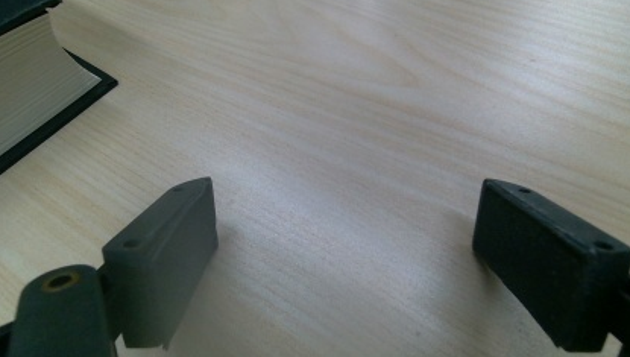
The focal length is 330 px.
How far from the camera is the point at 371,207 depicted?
11.1 centimetres

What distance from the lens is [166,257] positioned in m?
0.064

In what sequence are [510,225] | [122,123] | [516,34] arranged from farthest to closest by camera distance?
[516,34] → [122,123] → [510,225]

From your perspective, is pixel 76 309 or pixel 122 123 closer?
pixel 76 309

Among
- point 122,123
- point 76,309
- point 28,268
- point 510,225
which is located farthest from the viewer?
point 122,123

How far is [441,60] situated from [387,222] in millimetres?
81

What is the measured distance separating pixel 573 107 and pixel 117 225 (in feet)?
0.576

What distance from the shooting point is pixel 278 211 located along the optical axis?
0.110m

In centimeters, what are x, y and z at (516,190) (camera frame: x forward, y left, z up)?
(8.1, -5.0, -0.3)

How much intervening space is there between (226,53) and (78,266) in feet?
0.365

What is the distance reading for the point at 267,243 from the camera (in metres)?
0.105

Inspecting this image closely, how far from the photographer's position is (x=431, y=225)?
0.108m

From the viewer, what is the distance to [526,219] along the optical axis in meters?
0.072

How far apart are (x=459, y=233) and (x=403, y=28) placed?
100 mm

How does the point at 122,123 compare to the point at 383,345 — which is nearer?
the point at 383,345

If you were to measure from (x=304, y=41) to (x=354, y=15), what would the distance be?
0.097 ft

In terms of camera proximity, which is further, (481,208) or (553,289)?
(481,208)

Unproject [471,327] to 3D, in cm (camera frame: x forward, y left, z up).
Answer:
(9.3, -4.5, -4.2)

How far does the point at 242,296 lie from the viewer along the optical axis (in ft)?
0.320

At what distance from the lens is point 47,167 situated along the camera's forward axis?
0.388 ft

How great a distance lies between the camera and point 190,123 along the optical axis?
0.128 meters

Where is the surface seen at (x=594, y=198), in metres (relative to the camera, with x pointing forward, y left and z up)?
(0.112, -0.096, -0.007)
